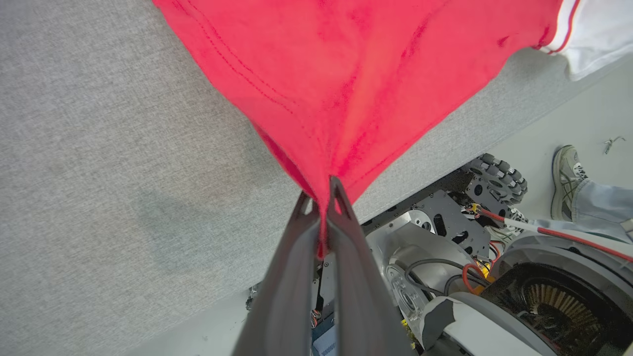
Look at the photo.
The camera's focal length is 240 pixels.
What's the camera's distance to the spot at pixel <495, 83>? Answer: 24.4 centimetres
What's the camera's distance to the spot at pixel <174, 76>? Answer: 15.2 centimetres
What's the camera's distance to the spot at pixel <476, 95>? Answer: 23.9 centimetres
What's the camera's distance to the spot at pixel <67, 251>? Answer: 15.1 centimetres
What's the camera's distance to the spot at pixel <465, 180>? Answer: 48.2 centimetres
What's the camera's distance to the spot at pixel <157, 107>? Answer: 15.2 centimetres
